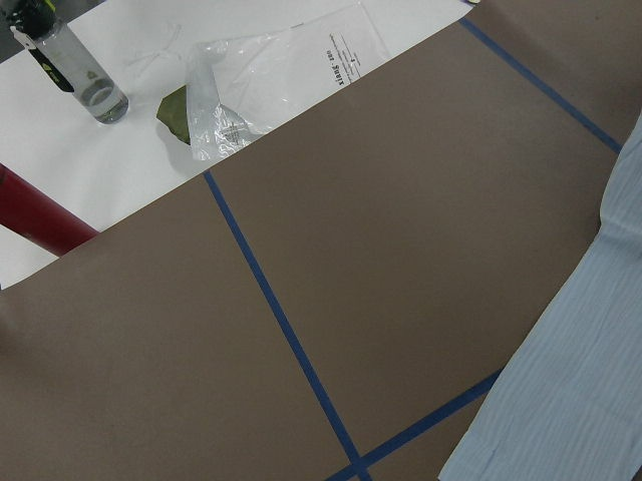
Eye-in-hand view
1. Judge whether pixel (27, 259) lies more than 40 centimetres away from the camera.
Yep
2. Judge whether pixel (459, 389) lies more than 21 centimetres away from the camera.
Yep
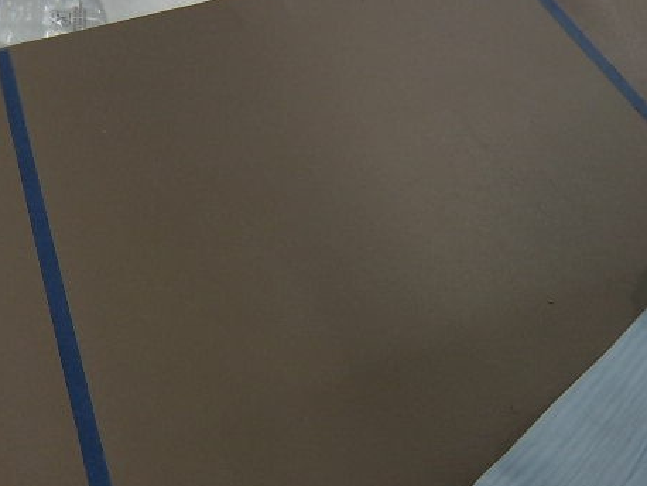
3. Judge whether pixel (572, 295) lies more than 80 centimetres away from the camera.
Nope
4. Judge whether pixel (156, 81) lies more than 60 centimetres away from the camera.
Nope
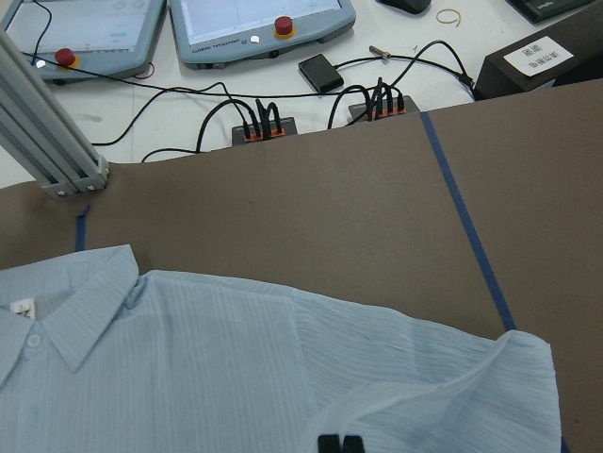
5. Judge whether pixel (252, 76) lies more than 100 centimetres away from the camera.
Nope
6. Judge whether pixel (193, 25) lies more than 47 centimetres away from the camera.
Yep
